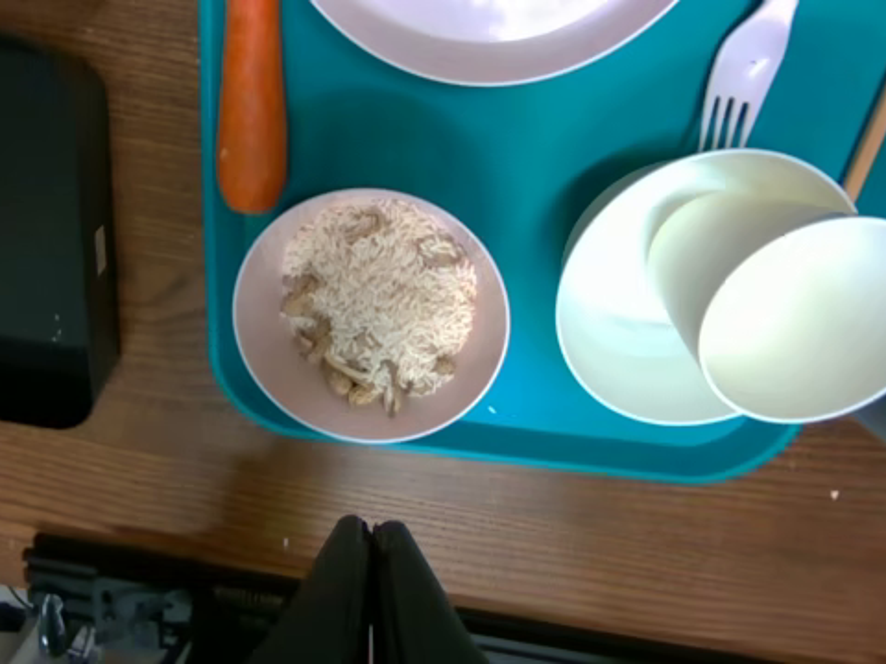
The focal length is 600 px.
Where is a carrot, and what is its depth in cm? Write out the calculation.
Pixel: (253, 131)
Edges: (220, 106), (285, 106)
Apparent size = 285 - 220 = 65 px
Real size ≈ 2.6 cm
Distance from the camera = focal length × real size / apparent size = 600 × 2.6 / 65 = 24.0 cm
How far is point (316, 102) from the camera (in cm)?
26.6
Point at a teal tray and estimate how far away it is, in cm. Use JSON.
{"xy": [508, 154], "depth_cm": 26.8}
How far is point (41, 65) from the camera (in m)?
0.270
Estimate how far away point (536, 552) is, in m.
0.371
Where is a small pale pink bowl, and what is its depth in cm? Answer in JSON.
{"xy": [290, 380], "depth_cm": 28.7}
